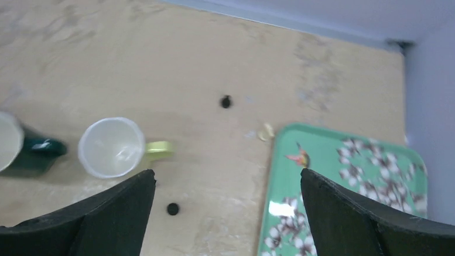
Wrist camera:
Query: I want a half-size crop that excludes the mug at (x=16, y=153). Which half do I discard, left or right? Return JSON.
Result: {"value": "left"}
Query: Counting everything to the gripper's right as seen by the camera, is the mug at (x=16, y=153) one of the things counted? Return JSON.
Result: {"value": "no"}
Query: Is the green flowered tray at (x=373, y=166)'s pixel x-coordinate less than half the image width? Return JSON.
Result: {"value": "no"}
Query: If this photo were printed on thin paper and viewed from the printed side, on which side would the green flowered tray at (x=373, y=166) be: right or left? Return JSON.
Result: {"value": "right"}
